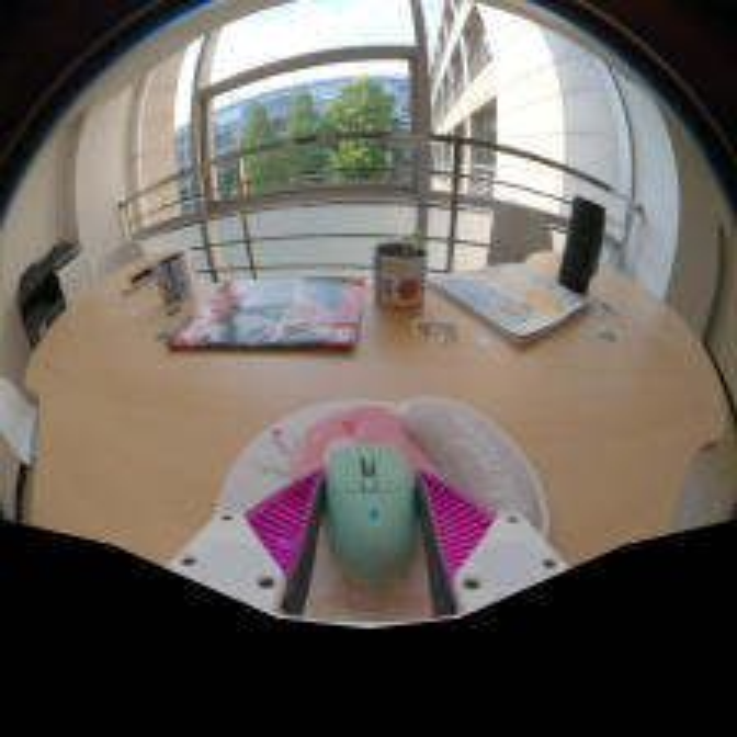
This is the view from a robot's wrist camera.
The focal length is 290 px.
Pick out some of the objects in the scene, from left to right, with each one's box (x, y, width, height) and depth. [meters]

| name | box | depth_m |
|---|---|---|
| tin can | [155, 253, 39, 50] | 0.431 |
| red magazine | [168, 276, 197, 73] | 0.398 |
| tin can | [375, 240, 53, 76] | 0.351 |
| white book | [428, 263, 164, 82] | 0.406 |
| puzzle piece | [474, 332, 20, 17] | 0.350 |
| white chair | [487, 204, 66, 63] | 1.080 |
| black cylindrical speaker | [559, 197, 46, 96] | 0.414 |

